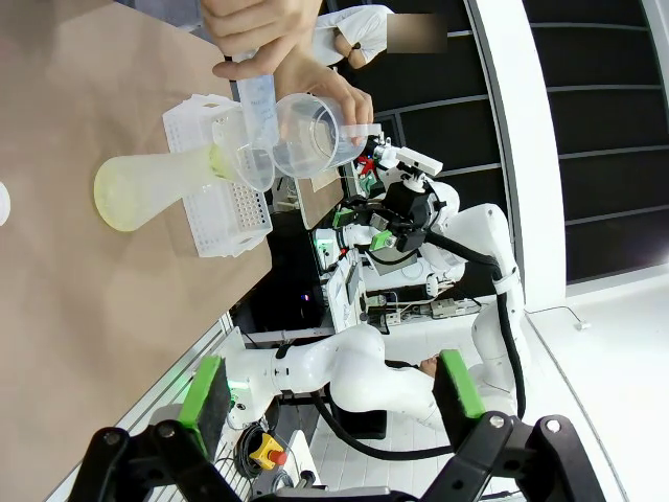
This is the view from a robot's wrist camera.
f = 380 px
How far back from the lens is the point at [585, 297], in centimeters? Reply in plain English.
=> The distance between the lens and the point at [585, 297] is 414.3 cm.
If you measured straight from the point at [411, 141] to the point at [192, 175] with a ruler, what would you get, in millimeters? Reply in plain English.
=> A straight line from the point at [411, 141] to the point at [192, 175] would be 4450 mm long.
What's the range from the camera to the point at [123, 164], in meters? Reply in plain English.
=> The camera sees the point at [123, 164] at a depth of 0.436 m.
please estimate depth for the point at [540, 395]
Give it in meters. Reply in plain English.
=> Measured from the camera, the point at [540, 395] is 2.916 m away.
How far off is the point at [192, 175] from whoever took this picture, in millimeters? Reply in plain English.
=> From the lens, the point at [192, 175] is about 420 mm away.
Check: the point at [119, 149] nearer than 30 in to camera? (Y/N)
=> Y
